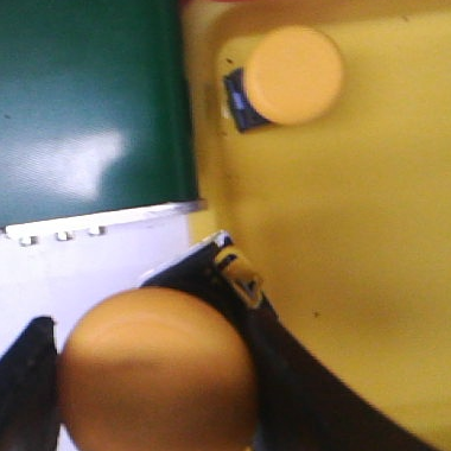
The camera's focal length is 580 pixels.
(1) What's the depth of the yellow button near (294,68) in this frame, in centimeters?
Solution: 22.3
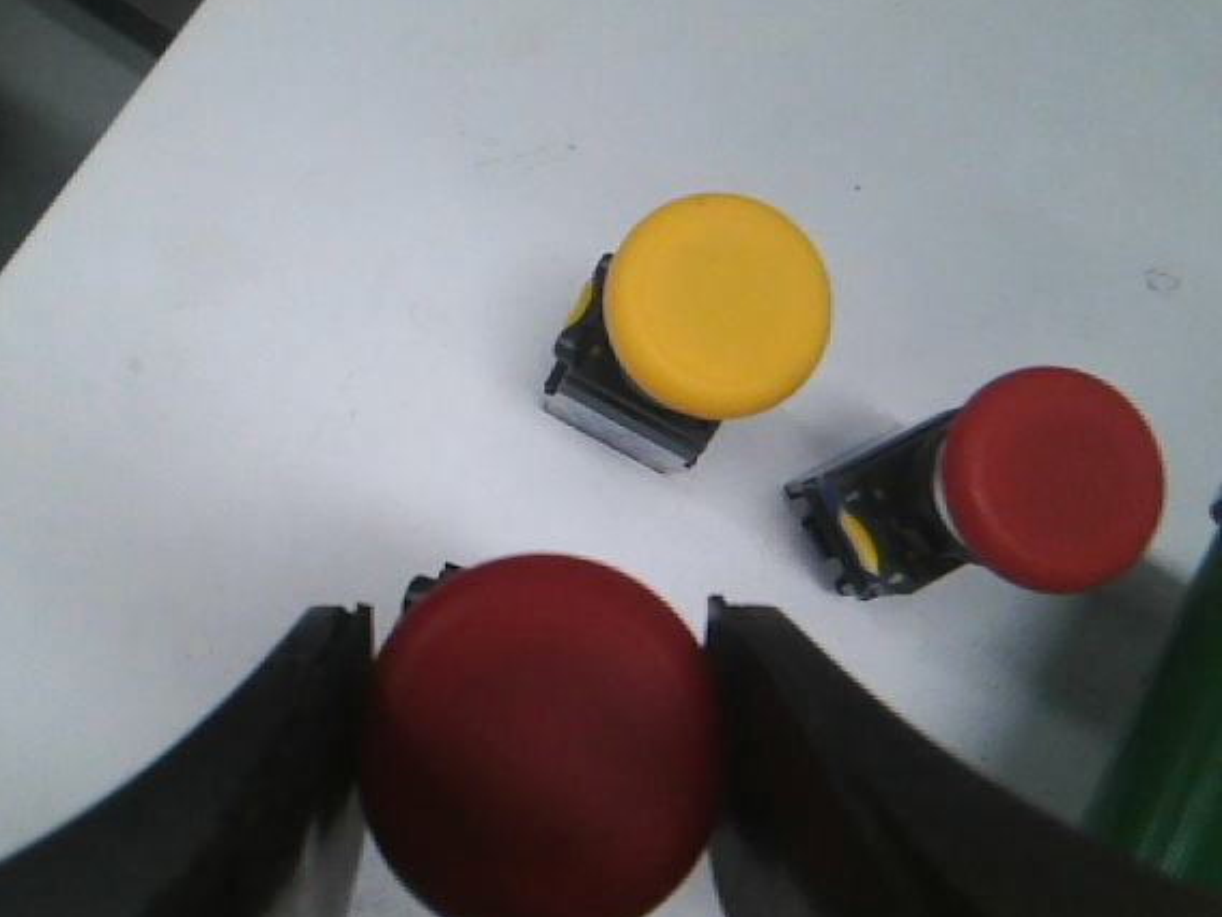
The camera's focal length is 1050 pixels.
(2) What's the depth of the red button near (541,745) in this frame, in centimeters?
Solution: 10.5
